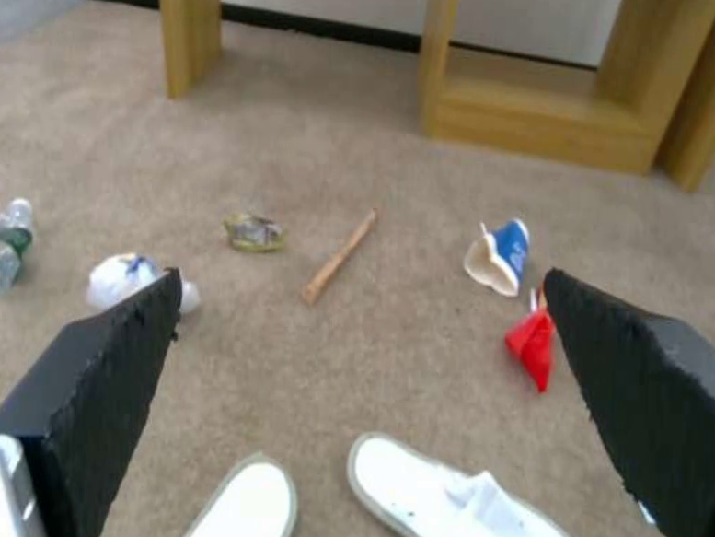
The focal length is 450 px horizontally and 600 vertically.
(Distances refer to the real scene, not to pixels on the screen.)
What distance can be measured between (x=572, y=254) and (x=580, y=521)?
47.1 centimetres

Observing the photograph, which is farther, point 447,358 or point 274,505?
point 447,358

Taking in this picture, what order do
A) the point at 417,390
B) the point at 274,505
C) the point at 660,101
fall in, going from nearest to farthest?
the point at 274,505, the point at 417,390, the point at 660,101

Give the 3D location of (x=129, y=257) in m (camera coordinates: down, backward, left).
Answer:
(-0.012, -0.609, 0.324)

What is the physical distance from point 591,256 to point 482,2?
0.937 meters

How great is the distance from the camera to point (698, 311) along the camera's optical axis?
2.679 ft

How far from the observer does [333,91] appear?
128.4 centimetres

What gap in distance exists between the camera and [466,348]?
0.670 m

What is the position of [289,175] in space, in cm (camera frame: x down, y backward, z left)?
(-14.7, -93.5, 14.5)

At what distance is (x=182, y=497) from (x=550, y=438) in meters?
0.454

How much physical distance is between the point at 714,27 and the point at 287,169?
102.0 cm

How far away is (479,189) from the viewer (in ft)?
3.318

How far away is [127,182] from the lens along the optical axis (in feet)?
2.740

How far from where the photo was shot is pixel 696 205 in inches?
43.47

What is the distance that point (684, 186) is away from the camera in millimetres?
1144

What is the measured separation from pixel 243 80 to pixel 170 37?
0.229 meters

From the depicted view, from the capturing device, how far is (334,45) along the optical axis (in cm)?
157.2

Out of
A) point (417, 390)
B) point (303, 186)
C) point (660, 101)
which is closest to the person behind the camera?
point (417, 390)

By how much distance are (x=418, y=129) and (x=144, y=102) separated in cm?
69.5

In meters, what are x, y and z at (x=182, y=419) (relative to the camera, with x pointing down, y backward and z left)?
(0.136, -0.517, 0.211)

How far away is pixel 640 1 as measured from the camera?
1248 millimetres

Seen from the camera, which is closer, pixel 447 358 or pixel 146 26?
pixel 447 358
